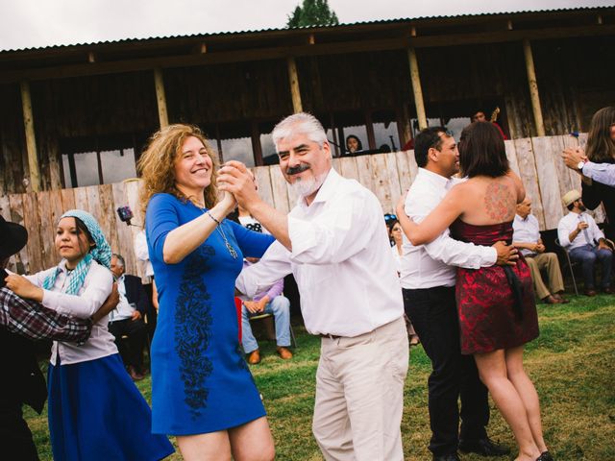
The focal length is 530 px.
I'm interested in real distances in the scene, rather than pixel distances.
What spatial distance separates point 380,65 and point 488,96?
286cm

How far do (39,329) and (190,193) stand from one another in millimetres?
1299

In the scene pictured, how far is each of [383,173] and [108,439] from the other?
754cm

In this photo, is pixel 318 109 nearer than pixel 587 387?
No

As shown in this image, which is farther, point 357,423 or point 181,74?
point 181,74

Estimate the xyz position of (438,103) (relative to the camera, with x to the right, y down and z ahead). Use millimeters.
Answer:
(3259, -3163, 13266)

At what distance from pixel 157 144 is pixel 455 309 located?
2290 millimetres

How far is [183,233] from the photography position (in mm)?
2152

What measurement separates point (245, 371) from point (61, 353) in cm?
172

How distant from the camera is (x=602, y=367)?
209 inches

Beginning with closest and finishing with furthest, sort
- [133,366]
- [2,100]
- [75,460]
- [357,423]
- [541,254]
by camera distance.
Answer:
[357,423] → [75,460] → [133,366] → [541,254] → [2,100]

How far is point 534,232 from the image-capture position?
9438 mm

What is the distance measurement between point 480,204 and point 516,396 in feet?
4.01

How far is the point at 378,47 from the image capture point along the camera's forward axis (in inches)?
434

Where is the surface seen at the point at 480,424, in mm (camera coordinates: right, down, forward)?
(1230, 1380, 3787)

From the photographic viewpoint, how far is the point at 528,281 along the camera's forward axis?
350cm

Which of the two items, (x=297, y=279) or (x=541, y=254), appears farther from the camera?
(x=541, y=254)

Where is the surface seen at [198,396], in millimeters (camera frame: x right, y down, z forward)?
(-462, 702, 2260)

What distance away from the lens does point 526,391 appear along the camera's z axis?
11.1 feet

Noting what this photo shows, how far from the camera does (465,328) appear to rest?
3.40 m

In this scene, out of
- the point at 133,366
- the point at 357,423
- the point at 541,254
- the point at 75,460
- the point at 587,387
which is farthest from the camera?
the point at 541,254

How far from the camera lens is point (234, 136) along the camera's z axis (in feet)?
41.6

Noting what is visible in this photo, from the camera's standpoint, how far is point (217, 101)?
12.3 m
